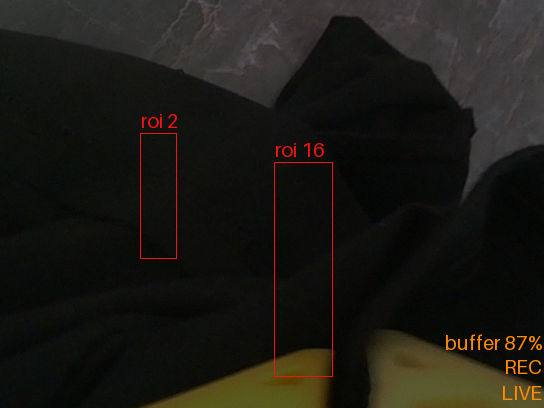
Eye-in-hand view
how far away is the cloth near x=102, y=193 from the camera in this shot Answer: 175 mm
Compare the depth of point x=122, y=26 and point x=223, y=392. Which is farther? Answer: Point x=122, y=26
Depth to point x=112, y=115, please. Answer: 181 mm
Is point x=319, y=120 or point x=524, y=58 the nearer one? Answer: Point x=319, y=120
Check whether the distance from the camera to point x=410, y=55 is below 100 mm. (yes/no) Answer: No
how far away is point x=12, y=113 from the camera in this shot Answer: 177 mm
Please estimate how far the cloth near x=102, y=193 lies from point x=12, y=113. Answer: 36 mm
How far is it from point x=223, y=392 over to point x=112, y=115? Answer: 125 mm
